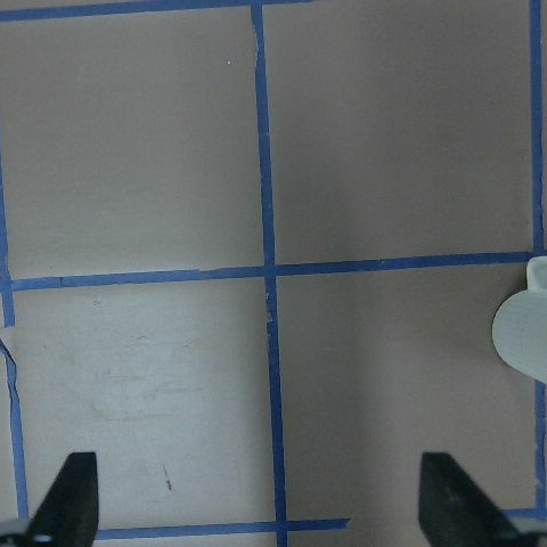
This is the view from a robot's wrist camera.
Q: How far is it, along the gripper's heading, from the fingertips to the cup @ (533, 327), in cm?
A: Along the gripper's pointing direction, the cup @ (533, 327) lies ahead of the fingertips by 25.1 cm.
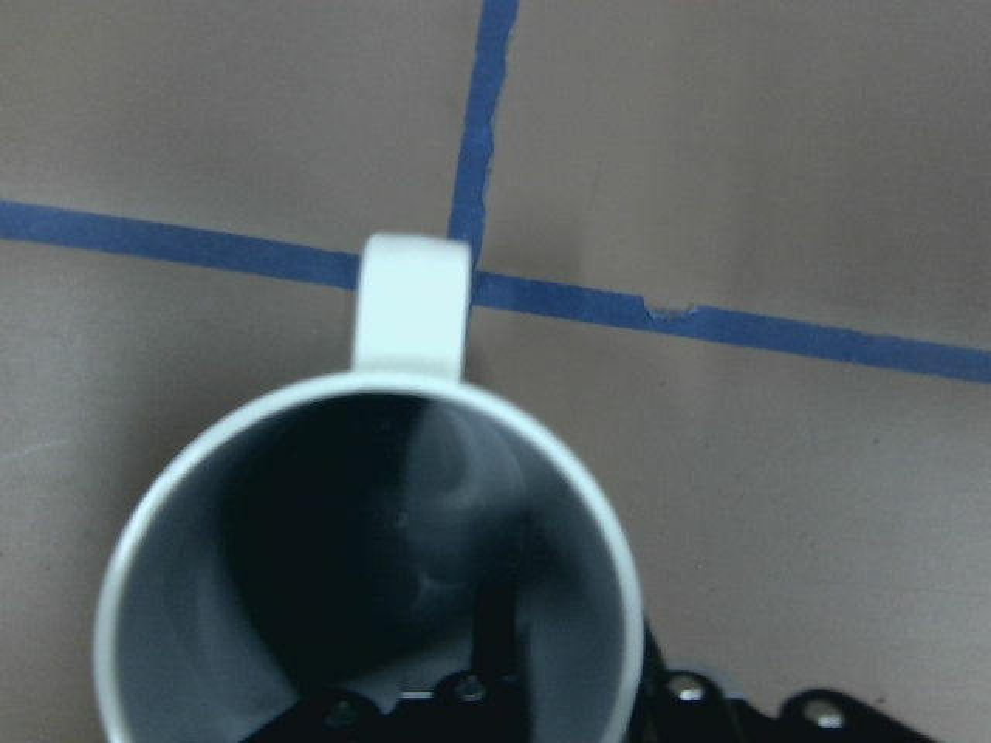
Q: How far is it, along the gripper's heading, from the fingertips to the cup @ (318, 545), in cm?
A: Along the gripper's pointing direction, the cup @ (318, 545) lies ahead of the fingertips by 3.7 cm.
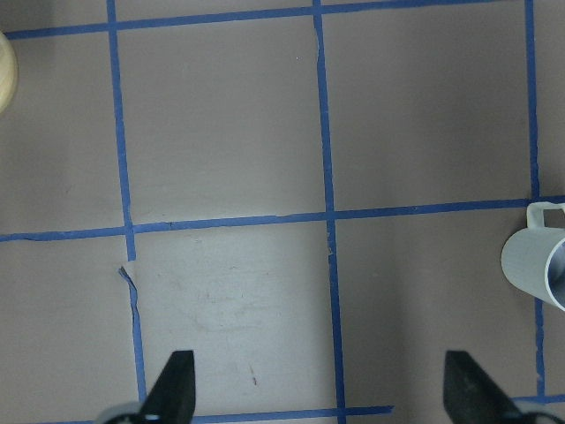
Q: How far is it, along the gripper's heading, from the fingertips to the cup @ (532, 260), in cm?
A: Along the gripper's pointing direction, the cup @ (532, 260) lies ahead of the fingertips by 25.3 cm.
